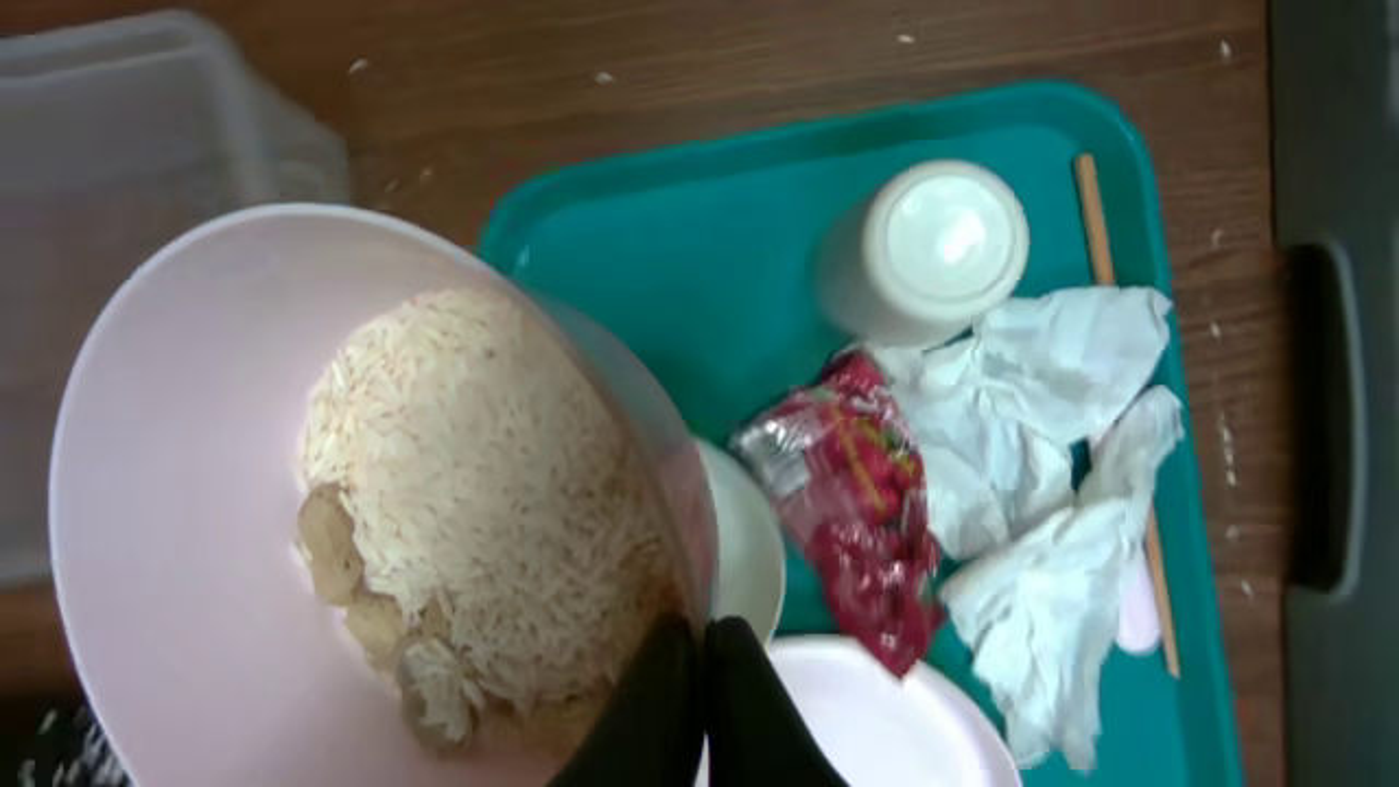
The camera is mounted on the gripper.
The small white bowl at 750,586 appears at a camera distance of 285 mm.
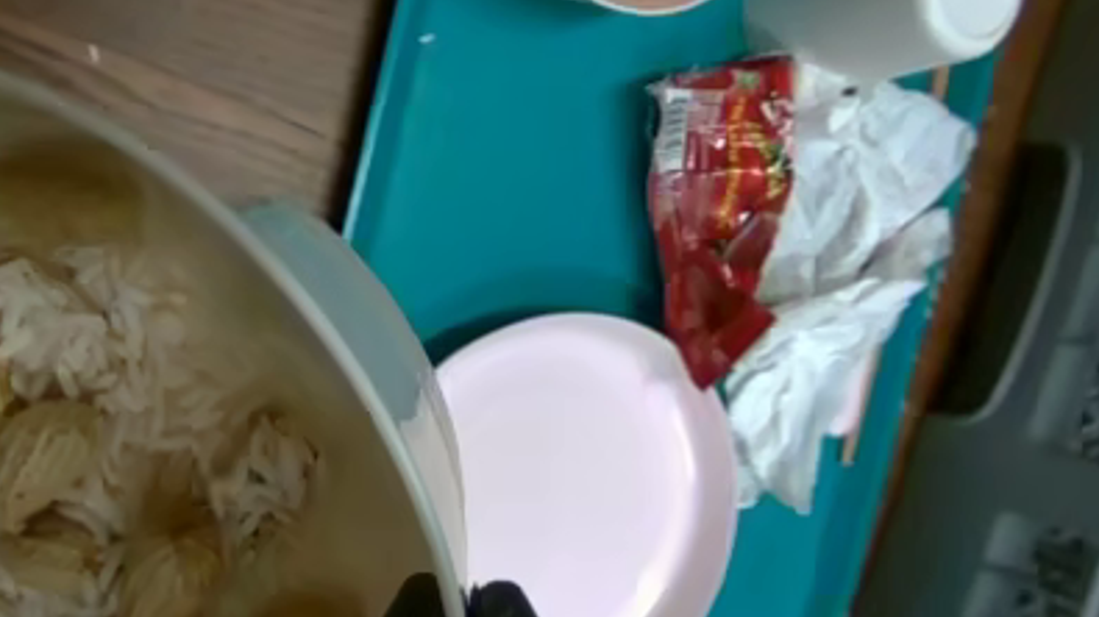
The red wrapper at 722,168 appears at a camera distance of 370 mm.
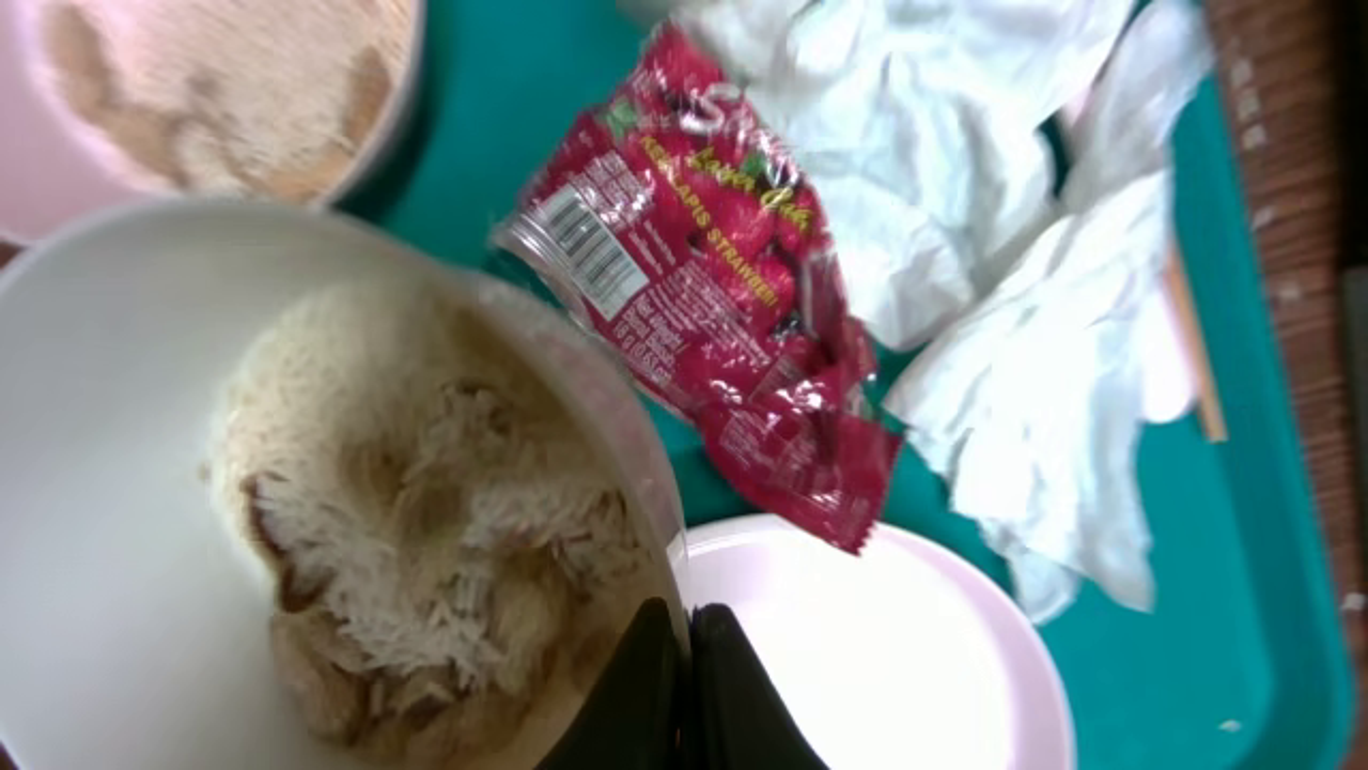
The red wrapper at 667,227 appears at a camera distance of 177 mm.
